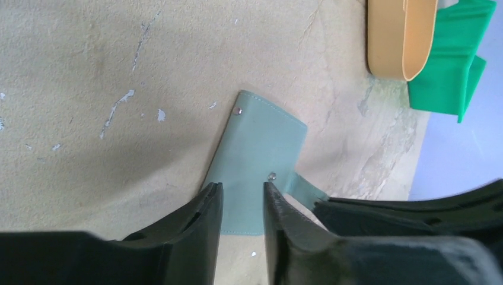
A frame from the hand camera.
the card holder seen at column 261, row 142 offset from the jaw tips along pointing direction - 0.061m
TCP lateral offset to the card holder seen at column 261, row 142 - right 0.013m
